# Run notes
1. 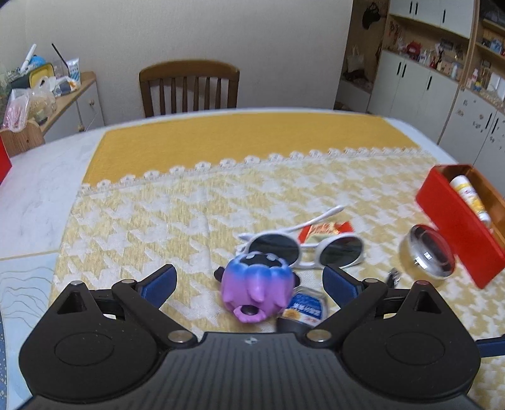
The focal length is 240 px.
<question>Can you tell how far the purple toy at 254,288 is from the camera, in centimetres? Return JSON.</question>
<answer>{"result_cm": 14.7}</answer>
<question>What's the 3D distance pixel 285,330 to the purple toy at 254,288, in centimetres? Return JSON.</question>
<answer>{"result_cm": 4.4}</answer>
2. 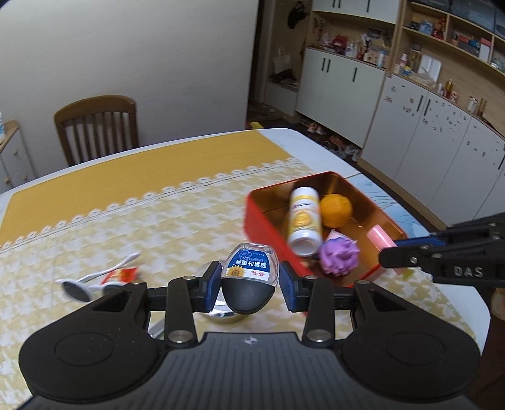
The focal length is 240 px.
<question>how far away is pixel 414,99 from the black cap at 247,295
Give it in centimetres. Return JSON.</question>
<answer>{"result_cm": 203.2}</answer>
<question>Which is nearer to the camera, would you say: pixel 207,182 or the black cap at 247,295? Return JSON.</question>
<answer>{"result": "black cap at 247,295"}</answer>
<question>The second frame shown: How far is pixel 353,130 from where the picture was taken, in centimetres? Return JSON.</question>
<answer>{"result_cm": 201.9}</answer>
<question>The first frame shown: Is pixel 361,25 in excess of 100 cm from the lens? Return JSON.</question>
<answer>{"result": true}</answer>
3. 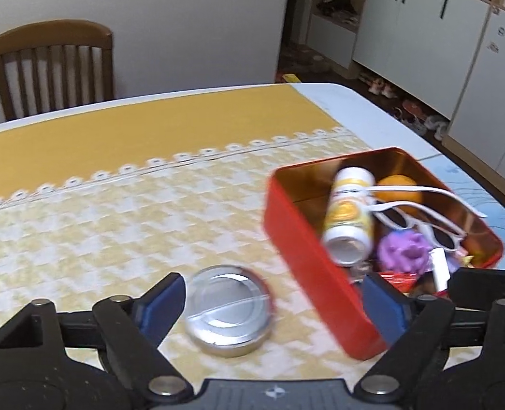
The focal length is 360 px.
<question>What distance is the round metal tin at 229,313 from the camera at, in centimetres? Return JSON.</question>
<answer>{"result_cm": 26.7}</answer>
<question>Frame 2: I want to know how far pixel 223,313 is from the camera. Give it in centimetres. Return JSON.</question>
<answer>{"result_cm": 23.4}</answer>
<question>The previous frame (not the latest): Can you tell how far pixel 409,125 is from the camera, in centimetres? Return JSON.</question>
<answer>{"result_cm": 150.1}</answer>
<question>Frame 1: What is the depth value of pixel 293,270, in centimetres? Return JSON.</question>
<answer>{"result_cm": 20.8}</answer>
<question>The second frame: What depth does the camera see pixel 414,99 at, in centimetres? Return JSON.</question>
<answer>{"result_cm": 139.0}</answer>
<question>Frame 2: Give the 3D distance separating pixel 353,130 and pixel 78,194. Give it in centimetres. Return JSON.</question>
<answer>{"result_cm": 223.7}</answer>
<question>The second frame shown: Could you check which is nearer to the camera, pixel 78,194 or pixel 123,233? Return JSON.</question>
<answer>{"result": "pixel 123,233"}</answer>
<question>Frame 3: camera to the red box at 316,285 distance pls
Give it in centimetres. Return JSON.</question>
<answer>{"result_cm": 28.8}</answer>
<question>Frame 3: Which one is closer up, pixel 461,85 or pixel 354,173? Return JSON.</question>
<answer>{"result": "pixel 354,173"}</answer>
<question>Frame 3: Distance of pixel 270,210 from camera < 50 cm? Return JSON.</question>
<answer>{"result": true}</answer>
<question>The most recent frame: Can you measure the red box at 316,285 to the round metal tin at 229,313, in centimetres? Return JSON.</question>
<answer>{"result_cm": 7.5}</answer>
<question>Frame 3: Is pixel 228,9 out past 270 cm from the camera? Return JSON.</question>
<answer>{"result": false}</answer>
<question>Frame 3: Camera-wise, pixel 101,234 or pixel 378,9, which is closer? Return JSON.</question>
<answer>{"result": "pixel 101,234"}</answer>
